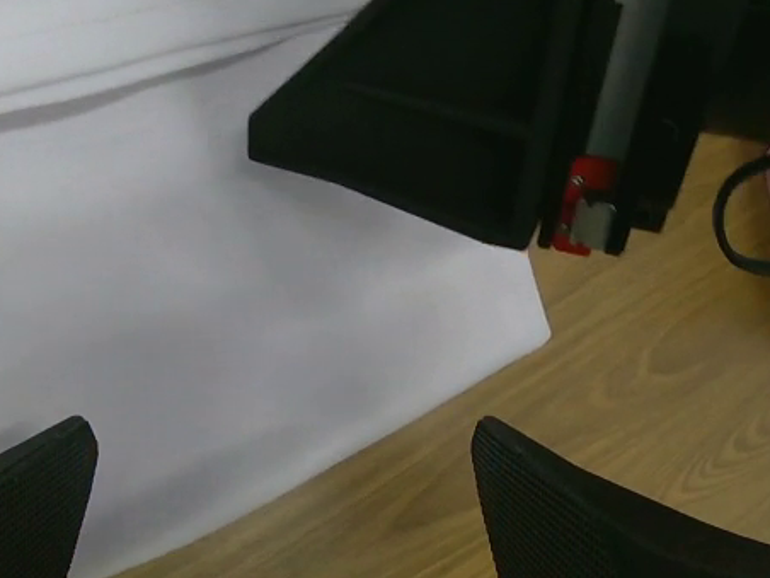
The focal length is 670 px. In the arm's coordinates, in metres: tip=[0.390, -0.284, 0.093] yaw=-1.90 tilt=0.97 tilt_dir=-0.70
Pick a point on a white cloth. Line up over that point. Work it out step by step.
White cloth: at (21, 229)
Spot straight below the gripper: (190, 408)
Gap right in the image: about -0.049 m
Gap up in the image: about 0.051 m
Image right, in the arm's axes = (cos(yaw), sin(yaw)) = (cos(-1.90), sin(-1.90)) = (-0.323, -0.946)
Image up, in the arm's axes = (-sin(yaw), cos(yaw)) = (0.946, -0.323)
Move = gap right * image right + gap up * image up = -0.049 * (-0.323, -0.946) + 0.051 * (0.946, -0.323) = (0.064, 0.030) m
Target = tip + move = (0.390, -0.284) + (0.064, 0.030) = (0.454, -0.254) m
Distance to move = sqrt(0.064^2 + 0.030^2) = 0.071 m
Lined up to begin with (within 0.02 m)? 0.071 >= 0.02, so no
